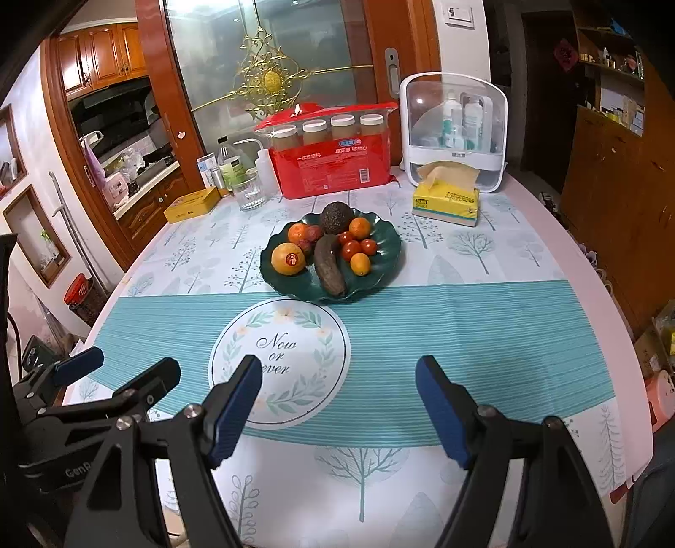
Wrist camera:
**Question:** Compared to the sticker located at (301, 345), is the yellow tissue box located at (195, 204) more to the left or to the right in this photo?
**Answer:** left

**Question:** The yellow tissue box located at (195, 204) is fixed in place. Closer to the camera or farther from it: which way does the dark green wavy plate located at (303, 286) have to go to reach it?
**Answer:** farther

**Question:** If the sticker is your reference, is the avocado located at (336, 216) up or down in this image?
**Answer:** up

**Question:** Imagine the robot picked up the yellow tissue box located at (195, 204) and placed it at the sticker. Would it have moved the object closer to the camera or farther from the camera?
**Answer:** closer

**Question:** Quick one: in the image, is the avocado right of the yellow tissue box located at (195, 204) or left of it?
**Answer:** right

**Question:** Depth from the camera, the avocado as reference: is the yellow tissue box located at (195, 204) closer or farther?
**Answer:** farther

